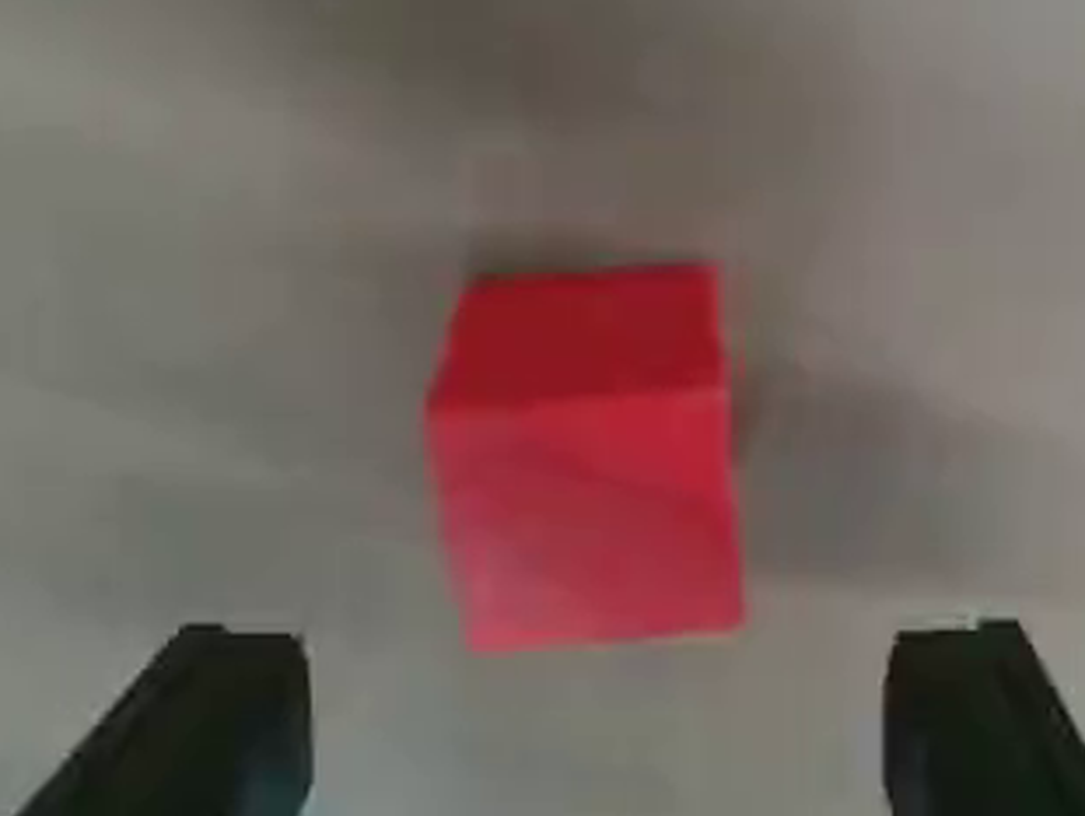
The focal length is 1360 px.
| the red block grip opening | 3 centimeters |
